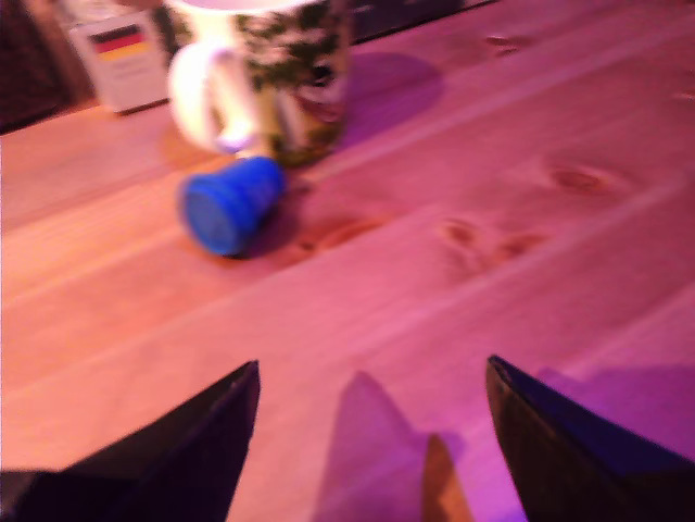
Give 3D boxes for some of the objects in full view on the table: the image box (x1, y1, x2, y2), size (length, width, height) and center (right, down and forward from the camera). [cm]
1. blue plastic cap: [182, 177, 255, 256], [2.9, 1.4, 3.4], [-5.3, -1.4, 20.6] cm

